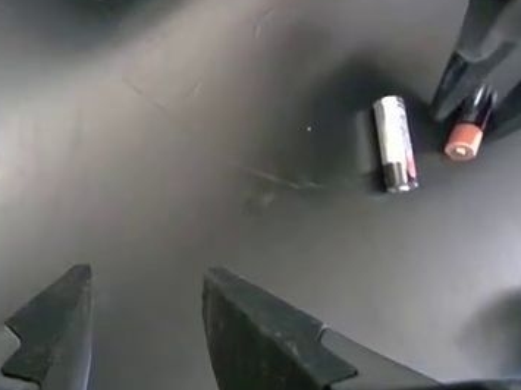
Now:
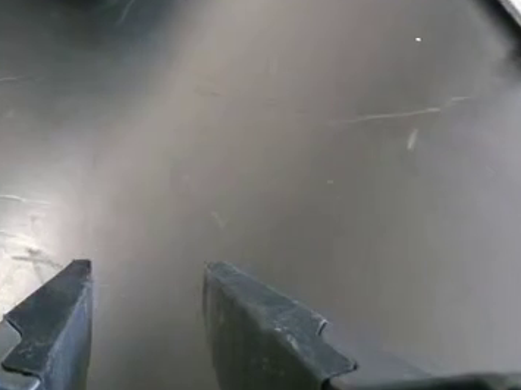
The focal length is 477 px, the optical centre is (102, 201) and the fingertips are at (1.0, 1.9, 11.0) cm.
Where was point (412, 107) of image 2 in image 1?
[280, 176]
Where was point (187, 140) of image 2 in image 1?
[100, 118]
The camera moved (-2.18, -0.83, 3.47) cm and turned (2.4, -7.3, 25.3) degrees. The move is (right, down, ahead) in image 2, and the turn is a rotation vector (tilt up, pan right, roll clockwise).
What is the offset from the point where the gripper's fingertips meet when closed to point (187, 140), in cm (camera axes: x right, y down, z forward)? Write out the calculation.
Same point in image 1: (100, 118)
Lens distortion: small
With the camera's turn undone = (100, 118) rotated by (-2.4, 7.3, -25.3) degrees = (128, 133)
Shift in x = 128 - 187 = -59 px
Pixels from centre = 128 - 102 = 26 px
Depth = (focal length · move right - pixels from centre · move ahead) / shift = (477 · (-2.18) - 26 · 3.47) / (-59) = (-1039.86 - 90.22) / (-59) = -1130.08 / (-59) = 19.2 cm
Right of the camera = (x - centre x) · depth / focal length = (187 - 102) · 19.2 / 477 = 3.4 cm
Down from the camera = (y - centre y) · depth / focal length = (140 - 201) · 19.2 / 477 = -2.5 cm
From the fingertips = (right, down, depth) - fingertips = (3.4, -2.5, 19.2) - (1.0, 1.9, 11.0) = (2.4, -4.4, 8.2) cm
Between the fingers? no
